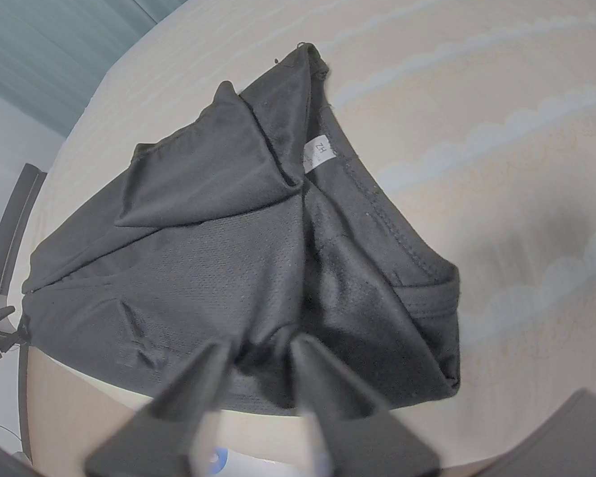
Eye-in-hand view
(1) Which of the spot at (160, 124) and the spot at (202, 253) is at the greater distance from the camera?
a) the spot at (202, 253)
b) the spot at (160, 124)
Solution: b
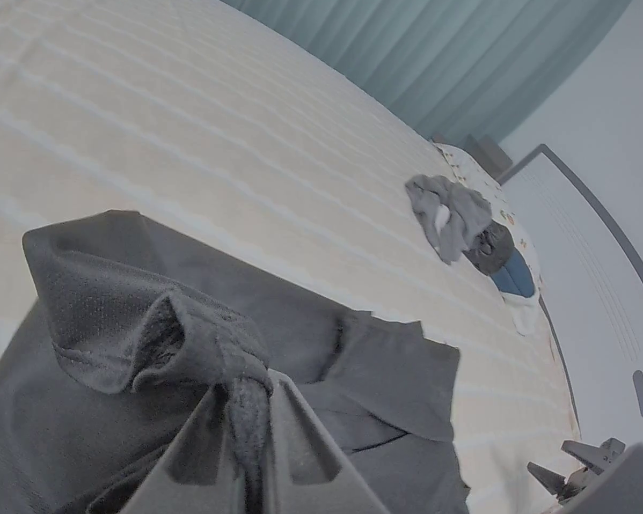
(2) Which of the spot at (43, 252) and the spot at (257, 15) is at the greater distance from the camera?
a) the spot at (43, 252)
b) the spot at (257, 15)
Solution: b
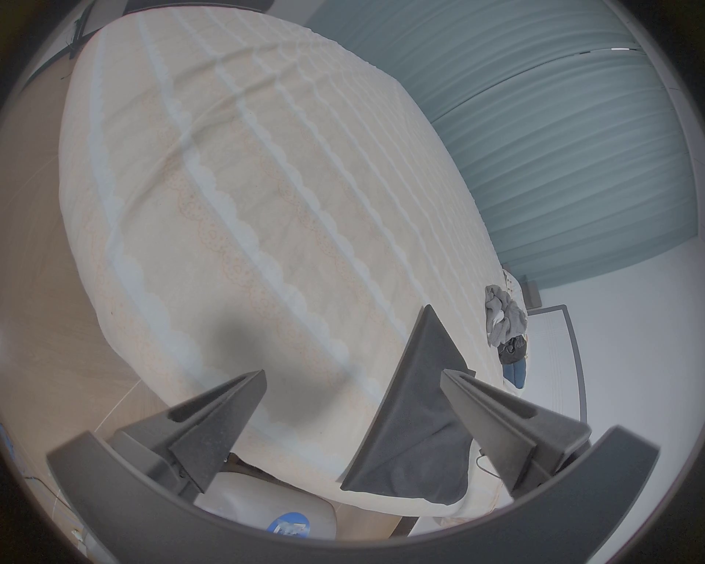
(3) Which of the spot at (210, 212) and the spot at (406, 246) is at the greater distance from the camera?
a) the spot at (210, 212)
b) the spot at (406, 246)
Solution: b
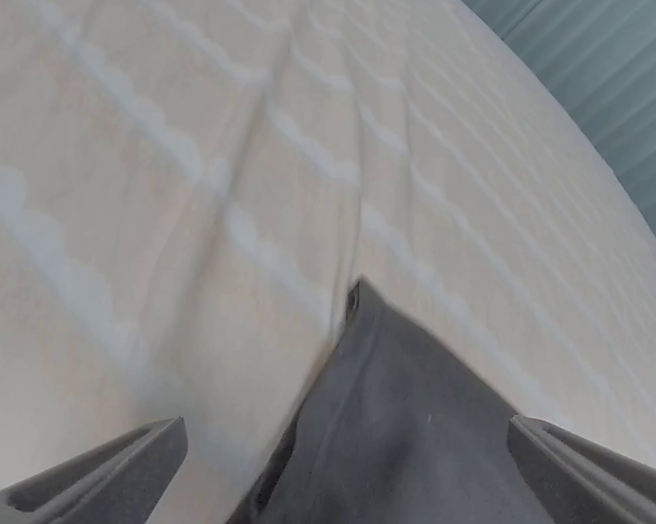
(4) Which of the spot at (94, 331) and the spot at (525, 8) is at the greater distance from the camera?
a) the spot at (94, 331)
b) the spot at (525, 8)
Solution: b
